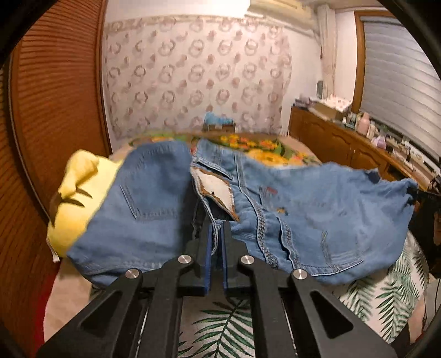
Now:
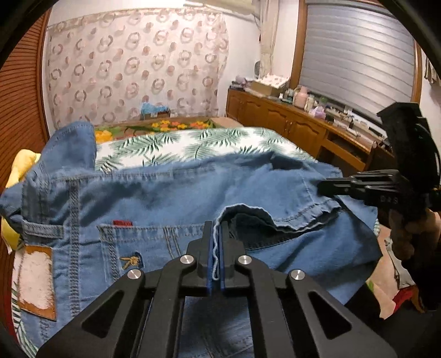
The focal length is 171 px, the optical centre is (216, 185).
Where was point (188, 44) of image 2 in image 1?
[252, 56]
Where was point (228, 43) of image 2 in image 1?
[292, 59]
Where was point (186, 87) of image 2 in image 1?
[251, 101]
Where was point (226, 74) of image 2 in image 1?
[290, 91]
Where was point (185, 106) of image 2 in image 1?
[249, 121]
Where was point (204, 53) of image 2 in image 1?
[269, 68]
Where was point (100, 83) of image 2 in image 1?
[162, 87]
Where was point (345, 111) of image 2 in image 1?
[403, 142]
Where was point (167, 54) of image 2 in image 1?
[232, 64]
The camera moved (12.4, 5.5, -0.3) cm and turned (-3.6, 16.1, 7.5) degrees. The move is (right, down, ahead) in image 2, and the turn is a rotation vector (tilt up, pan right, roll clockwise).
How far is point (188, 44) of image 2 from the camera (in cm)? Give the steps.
Same point in image 1: (252, 56)
Lens distortion: too large to triangulate
Estimated depth ≈ 142.2 cm
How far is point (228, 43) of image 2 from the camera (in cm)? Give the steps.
Same point in image 1: (292, 59)
Lens distortion: too large to triangulate
Estimated depth ≈ 159.6 cm
